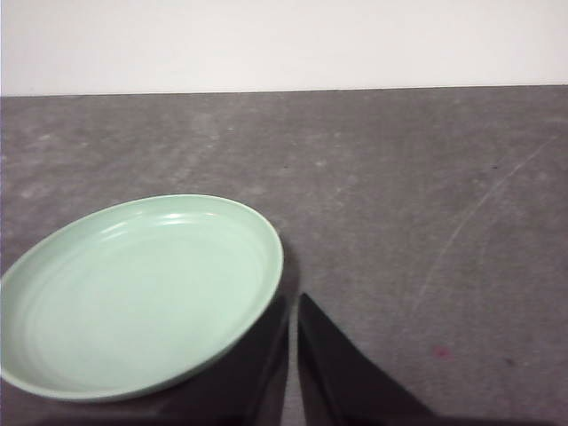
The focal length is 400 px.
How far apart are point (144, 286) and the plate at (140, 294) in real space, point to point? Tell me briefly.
0.8 centimeters or so.
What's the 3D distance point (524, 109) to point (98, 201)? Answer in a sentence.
The distance is about 56.2 centimeters.
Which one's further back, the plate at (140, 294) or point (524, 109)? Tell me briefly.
Point (524, 109).
